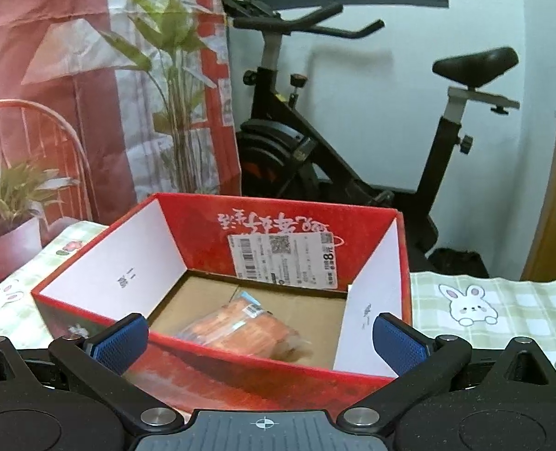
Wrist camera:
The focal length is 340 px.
Give me the depth of the point at [88, 114]. Use a full sentence.
The point at [88, 114] has a depth from the camera of 622 mm.
What's the z-distance of the point at [113, 386] from the camera? Use a full sentence.
The camera sees the point at [113, 386] at a depth of 62 mm.
How far back from the lens is the point at [240, 92]? Use a full sentence.
Judging by eye, the point at [240, 92] is 1136 mm from the camera.
So how far away from us is the point at [21, 418] in this picture? Use a full sentence.
Along the camera's viewing axis, the point at [21, 418] is 43 mm out.
need distance the point at [113, 386] to the point at [466, 32]
Use a full sentence.
The real-world distance between the point at [113, 386] and the point at [466, 32] is approximately 1242 mm.
